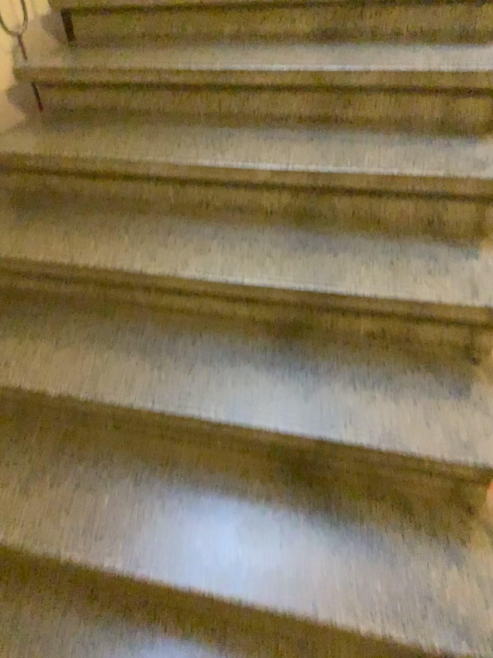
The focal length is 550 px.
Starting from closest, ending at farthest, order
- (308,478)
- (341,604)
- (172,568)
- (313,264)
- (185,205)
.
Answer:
(341,604), (172,568), (308,478), (313,264), (185,205)

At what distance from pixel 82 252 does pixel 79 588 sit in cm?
86

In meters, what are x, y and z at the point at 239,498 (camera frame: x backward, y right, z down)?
(-1.25, -0.01, 0.40)

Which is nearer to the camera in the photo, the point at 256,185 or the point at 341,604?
the point at 341,604

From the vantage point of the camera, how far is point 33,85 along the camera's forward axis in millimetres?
1913

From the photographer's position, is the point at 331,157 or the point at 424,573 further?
the point at 331,157

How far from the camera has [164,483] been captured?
130 cm

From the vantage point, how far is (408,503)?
122 cm

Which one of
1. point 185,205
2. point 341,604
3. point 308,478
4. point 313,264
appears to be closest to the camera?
point 341,604

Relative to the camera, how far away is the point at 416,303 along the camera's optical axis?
4.14 ft

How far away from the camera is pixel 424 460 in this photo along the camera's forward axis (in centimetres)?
111

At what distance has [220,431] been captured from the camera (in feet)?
4.07

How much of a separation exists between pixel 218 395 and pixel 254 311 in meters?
0.25

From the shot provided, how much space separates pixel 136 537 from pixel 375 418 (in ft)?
1.90

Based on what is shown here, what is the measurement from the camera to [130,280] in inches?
59.1

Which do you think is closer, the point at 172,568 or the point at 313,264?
the point at 172,568

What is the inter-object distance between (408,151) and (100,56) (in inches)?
44.2

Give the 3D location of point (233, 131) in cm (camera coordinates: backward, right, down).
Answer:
(-169, -4, -59)

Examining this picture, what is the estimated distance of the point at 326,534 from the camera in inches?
45.8

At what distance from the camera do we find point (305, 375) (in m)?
1.31

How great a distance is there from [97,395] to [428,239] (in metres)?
0.93

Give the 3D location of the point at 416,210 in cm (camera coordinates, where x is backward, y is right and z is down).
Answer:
(-143, 44, -29)

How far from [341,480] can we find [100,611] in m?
0.62
